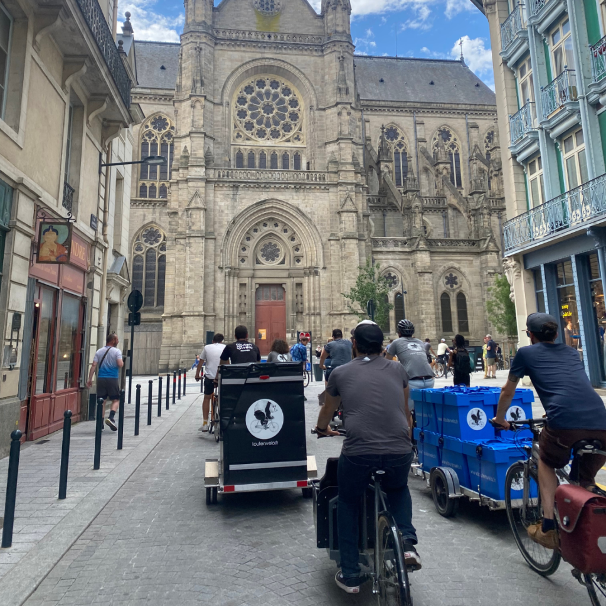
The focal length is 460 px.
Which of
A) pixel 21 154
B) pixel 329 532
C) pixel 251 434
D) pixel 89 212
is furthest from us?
pixel 89 212

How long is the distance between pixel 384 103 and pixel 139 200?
22385 millimetres

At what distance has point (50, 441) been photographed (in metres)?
7.80

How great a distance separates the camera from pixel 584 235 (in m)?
11.5

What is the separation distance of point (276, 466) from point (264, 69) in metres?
31.7

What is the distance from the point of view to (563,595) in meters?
2.95

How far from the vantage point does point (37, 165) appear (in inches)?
314

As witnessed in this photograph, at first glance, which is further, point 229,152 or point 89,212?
point 229,152

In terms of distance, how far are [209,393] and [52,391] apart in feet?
9.96

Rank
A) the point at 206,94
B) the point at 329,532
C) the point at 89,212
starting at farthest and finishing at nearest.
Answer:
the point at 206,94 → the point at 89,212 → the point at 329,532

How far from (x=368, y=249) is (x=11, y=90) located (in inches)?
954

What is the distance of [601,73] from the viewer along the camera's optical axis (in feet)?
36.5

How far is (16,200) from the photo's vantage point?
6.97 metres

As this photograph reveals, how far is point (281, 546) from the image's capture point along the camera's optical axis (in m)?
3.74

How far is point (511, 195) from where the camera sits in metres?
14.6

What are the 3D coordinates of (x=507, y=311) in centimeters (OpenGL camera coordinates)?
(1171, -49, -2630)

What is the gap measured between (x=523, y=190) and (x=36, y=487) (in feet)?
48.4

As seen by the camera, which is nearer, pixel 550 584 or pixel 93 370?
pixel 550 584

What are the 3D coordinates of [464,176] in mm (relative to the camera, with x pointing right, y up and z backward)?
(13986, 10918, -39688)

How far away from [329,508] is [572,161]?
12840 millimetres

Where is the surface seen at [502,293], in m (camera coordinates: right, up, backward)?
(11.50, 0.53, -26.45)

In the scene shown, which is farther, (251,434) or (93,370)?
(93,370)

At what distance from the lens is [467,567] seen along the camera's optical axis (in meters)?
3.33
